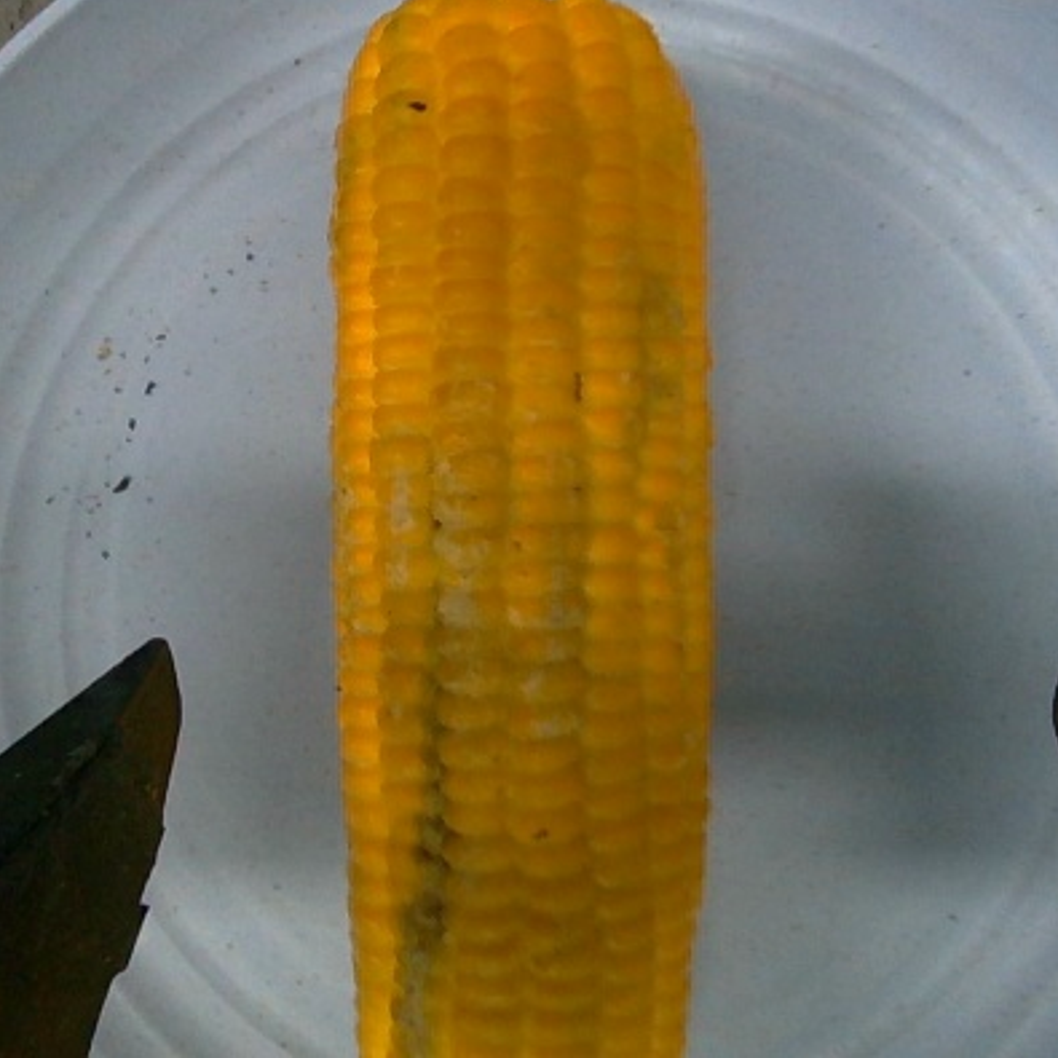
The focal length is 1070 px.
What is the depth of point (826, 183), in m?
0.167
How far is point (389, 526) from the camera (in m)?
0.120
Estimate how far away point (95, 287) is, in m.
0.161
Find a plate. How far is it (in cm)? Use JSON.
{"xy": [1040, 373], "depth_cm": 16.3}
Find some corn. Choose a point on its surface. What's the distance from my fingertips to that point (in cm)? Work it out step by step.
Where the fingertips would meet: pixel (594, 667), depth ≈ 10.0 cm
Corn: pixel (518, 226), depth ≈ 12.0 cm
Forward = object depth - fingertip depth = 12.0 - 10.0 = 2.0 cm
Right of the fingertips ≈ -0.7 cm
Down from the fingertips ≈ -4.5 cm
Straight-line distance = √(forward² + right² + down²) = √(2.0² + (-0.7)² + (-4.5)²) = 5.0 cm
